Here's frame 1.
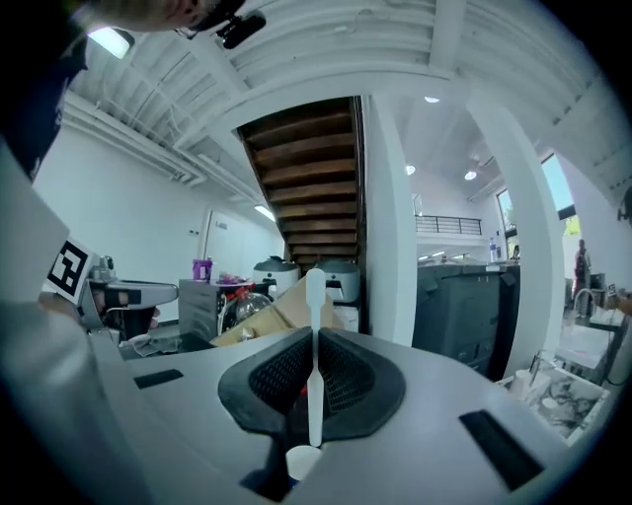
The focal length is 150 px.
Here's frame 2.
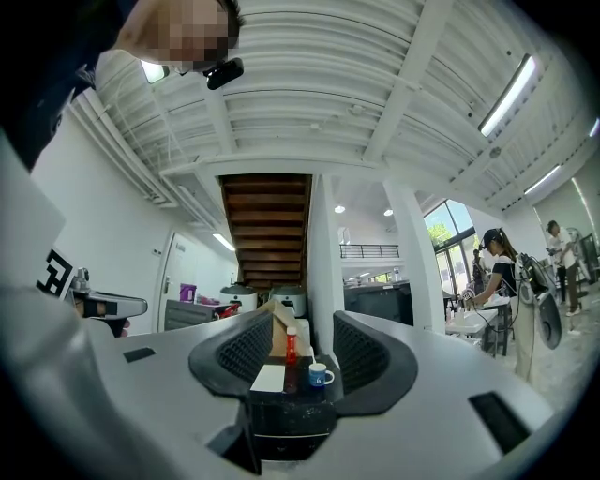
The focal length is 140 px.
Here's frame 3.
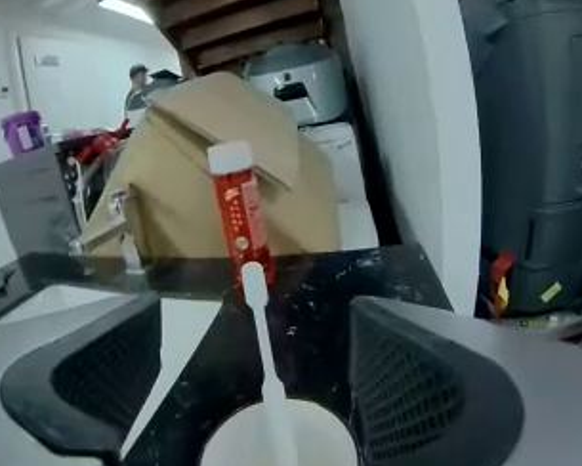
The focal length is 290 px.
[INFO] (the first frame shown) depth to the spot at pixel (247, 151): 1.40 m
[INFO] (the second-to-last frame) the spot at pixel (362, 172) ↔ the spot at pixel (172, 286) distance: 3.68 m
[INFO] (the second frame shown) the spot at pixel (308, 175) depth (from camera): 1.77 m
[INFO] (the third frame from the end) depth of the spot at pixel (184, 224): 1.85 m
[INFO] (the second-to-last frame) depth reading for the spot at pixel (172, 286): 2.08 m
